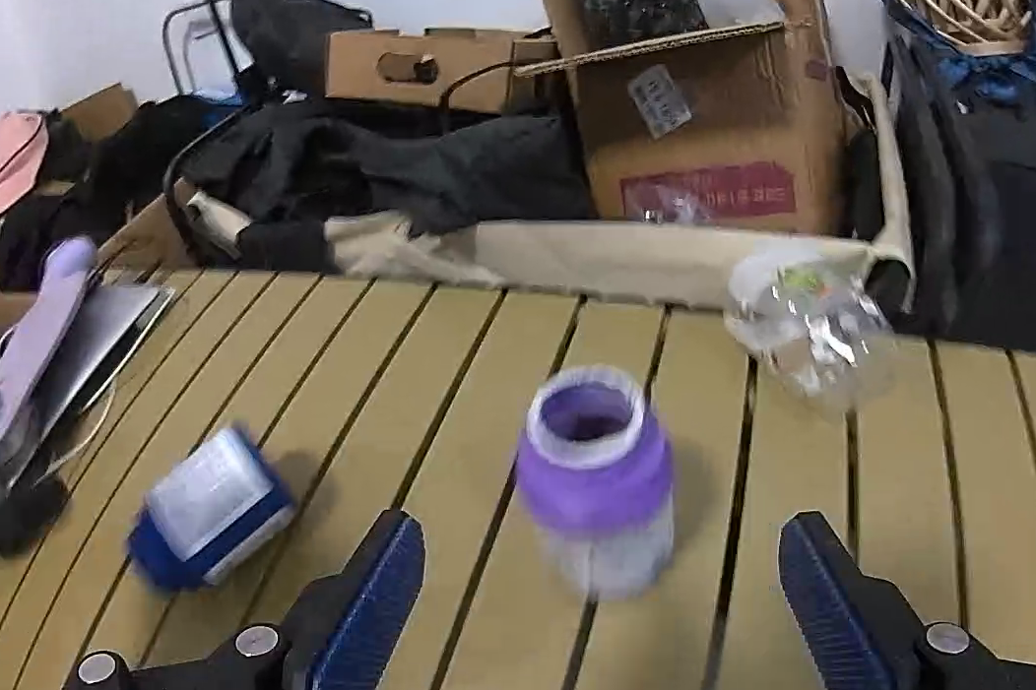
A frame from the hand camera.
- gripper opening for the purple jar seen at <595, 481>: 60 mm.
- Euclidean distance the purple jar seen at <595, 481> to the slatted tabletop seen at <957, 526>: 198 mm.
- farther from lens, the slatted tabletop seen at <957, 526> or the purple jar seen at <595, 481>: The slatted tabletop.
